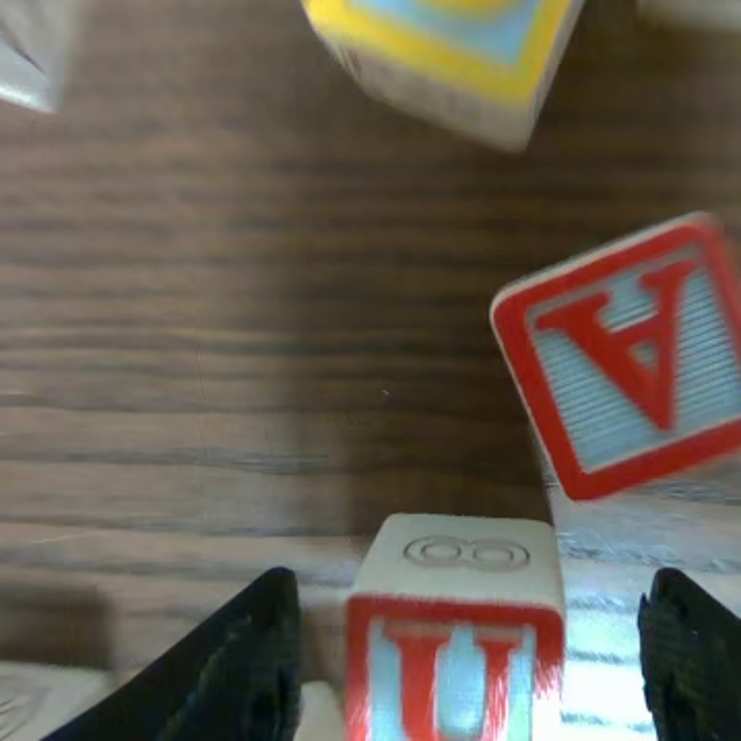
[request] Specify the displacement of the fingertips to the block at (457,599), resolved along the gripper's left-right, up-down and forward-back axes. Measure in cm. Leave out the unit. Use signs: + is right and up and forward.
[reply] +0.0, +0.6, -0.4
